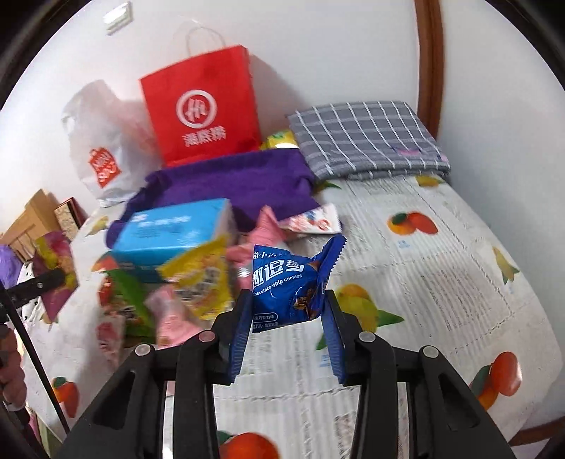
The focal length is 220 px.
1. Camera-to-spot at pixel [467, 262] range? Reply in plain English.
Somewhere near 20.8 cm.
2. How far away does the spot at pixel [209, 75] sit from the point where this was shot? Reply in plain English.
Depth: 30.9 cm.
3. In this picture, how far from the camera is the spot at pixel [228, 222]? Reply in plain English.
26.0 cm, roughly.
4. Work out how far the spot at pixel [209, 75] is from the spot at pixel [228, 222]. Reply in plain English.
Looks like 30.9 cm.
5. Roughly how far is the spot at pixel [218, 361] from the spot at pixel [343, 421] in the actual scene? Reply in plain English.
Estimated: 13.1 cm.
